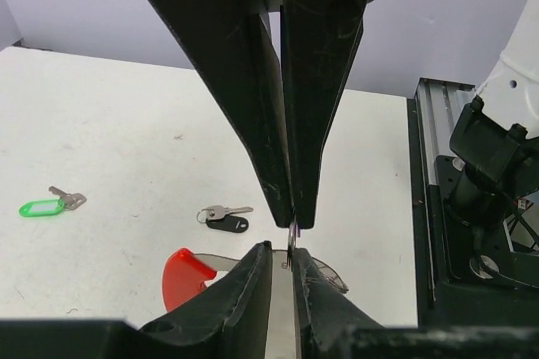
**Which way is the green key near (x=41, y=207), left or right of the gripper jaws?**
left

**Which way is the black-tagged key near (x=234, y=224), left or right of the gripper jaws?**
left

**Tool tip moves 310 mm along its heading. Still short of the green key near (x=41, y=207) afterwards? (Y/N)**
N

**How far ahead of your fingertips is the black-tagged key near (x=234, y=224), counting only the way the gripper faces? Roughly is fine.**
The black-tagged key near (x=234, y=224) is 0.18 m ahead.

